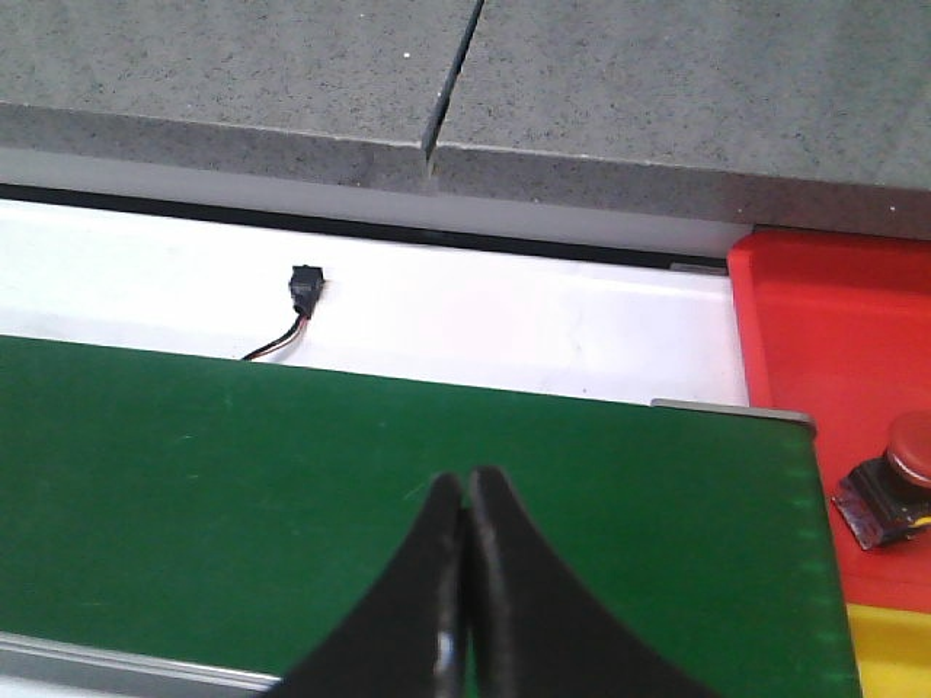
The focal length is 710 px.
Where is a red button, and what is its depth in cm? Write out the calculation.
Pixel: (909, 432)
Edge pixels: (909, 413), (909, 480)
Size in the image = 480 - 413 = 67 px
Physical size ≈ 3.2 cm
Depth = focal length * physical size / size in the image = 710 * 3.2 / 67 = 33.9 cm
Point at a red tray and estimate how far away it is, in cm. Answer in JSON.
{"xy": [832, 306], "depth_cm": 49.7}
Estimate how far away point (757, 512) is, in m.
0.322
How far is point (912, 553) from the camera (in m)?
0.378
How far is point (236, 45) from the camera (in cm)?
54.7
